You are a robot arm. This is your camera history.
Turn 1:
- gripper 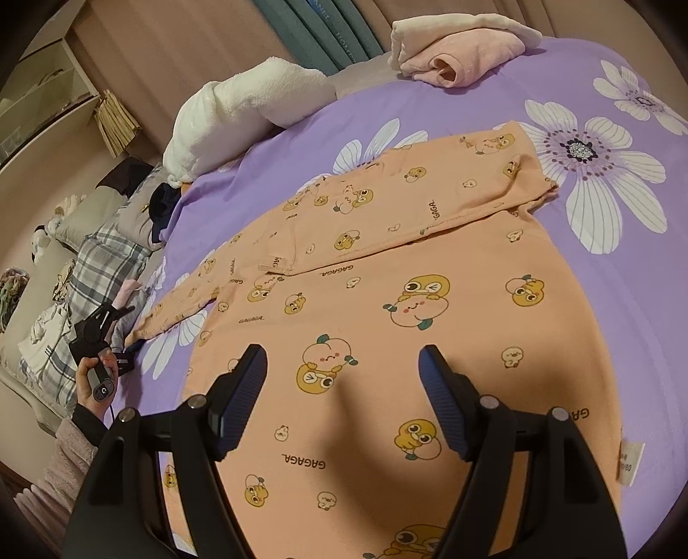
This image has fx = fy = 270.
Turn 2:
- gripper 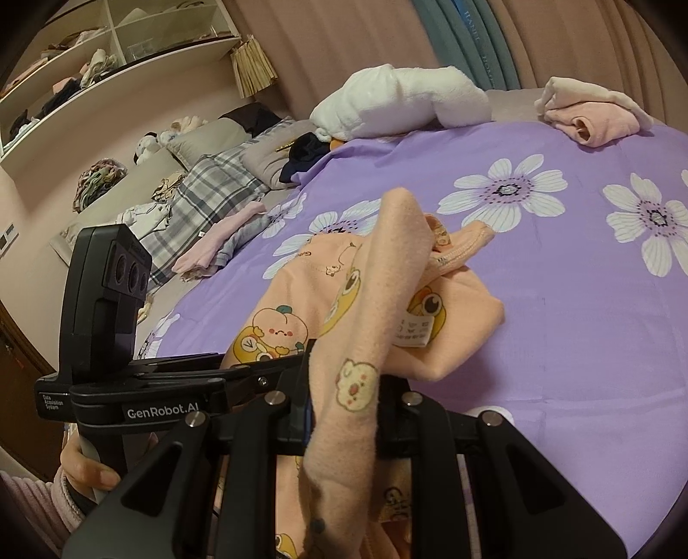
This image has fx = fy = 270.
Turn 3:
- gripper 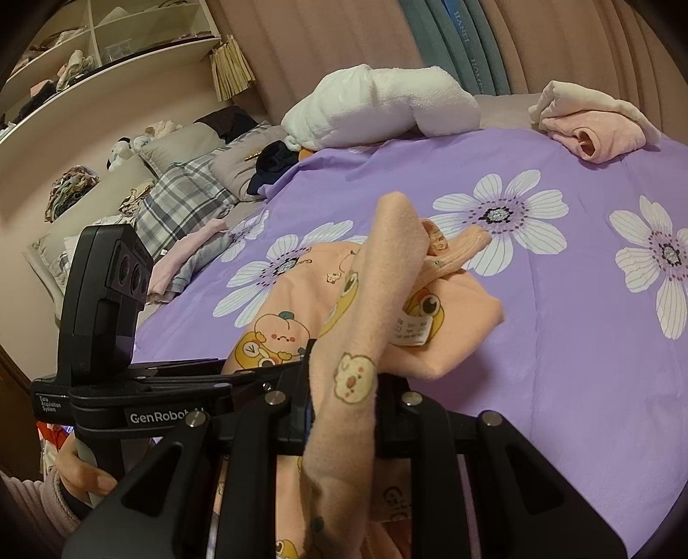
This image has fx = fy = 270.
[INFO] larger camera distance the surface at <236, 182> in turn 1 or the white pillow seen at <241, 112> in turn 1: the surface at <236, 182> in turn 1
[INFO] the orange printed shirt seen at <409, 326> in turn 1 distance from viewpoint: 6 inches
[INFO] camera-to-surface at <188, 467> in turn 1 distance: 2 inches
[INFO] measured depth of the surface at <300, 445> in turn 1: 6 inches
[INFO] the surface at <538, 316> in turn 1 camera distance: 5 inches
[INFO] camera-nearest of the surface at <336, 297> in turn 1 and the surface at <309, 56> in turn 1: the surface at <336, 297> in turn 1
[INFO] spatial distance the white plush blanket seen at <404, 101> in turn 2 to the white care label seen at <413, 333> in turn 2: 24 inches
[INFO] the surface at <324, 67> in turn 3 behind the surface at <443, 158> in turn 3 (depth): 24 inches
